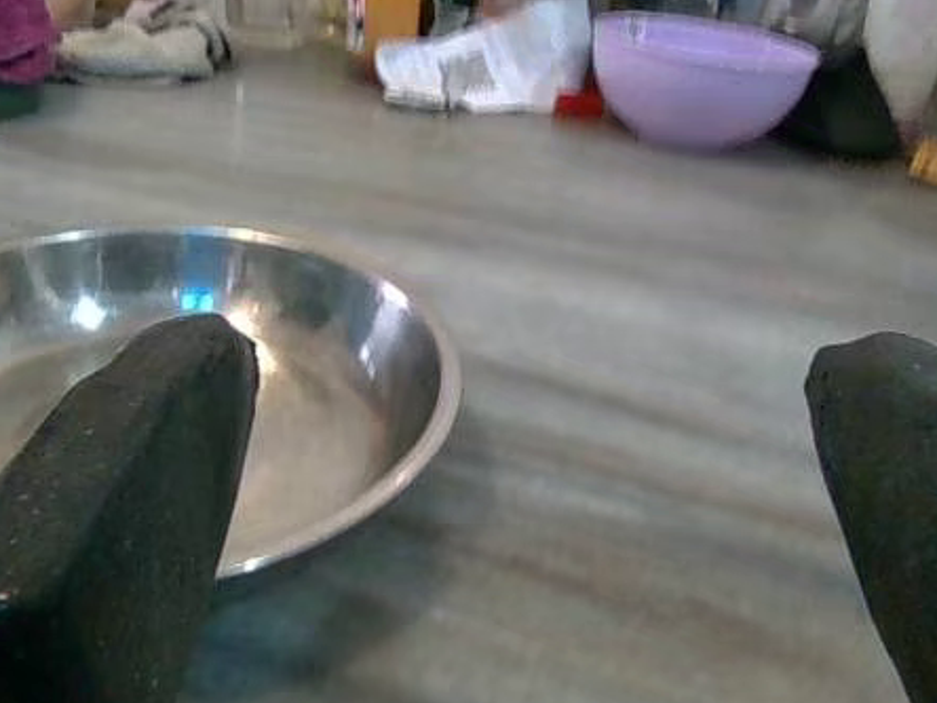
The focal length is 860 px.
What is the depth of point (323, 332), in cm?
24.8
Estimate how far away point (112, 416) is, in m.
0.072
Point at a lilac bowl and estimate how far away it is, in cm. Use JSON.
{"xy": [695, 83], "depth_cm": 48.3}
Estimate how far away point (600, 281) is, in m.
0.346
